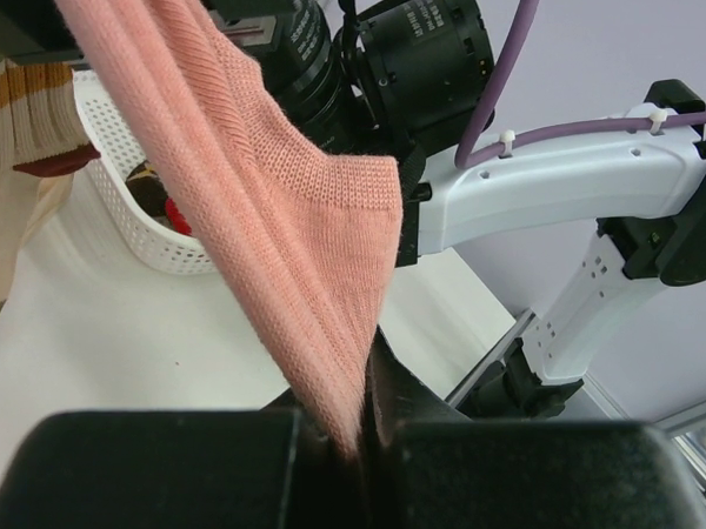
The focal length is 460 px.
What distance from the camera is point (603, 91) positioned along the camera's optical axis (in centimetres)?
67.1

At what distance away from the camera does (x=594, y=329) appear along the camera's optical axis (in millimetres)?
430

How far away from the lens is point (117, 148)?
0.561m

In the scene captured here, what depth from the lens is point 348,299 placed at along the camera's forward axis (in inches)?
3.91

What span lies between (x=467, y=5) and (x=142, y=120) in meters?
0.174

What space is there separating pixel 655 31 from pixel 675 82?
1.337ft

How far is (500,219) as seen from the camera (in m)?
0.289

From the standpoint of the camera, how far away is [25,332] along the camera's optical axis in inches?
15.38

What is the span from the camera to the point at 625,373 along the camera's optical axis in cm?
78.4

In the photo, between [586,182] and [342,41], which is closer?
[342,41]

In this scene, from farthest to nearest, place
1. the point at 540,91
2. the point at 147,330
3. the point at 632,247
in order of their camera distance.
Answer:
the point at 540,91, the point at 147,330, the point at 632,247

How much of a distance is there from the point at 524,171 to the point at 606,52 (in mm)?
530

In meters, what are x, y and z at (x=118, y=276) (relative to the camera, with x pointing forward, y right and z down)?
(0.466, -0.237, 0.013)

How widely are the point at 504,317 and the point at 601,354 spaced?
0.612ft

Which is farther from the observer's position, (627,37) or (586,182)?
(627,37)

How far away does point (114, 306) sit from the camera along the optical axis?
44.5 centimetres

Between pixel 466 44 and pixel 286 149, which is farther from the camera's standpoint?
pixel 466 44

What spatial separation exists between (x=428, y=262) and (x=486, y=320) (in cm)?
13.7

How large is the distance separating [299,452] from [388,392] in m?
0.051

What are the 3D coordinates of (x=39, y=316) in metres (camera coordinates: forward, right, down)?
(0.403, -0.274, 0.046)

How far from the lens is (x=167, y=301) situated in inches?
18.83

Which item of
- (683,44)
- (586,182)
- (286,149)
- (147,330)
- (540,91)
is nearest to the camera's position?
(286,149)

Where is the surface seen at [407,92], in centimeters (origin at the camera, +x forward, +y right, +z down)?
(20.6, 2.5, -7.7)
